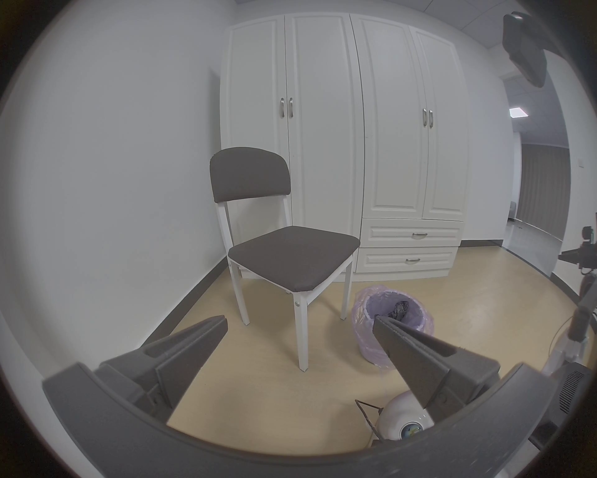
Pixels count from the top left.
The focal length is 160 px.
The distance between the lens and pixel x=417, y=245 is 35 inches.
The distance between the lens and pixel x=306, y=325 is 17 inches.
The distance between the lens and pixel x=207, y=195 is 40 inches.
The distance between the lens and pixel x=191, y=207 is 34 inches.
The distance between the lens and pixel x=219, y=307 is 33 inches.
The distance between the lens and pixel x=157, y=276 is 25 inches.
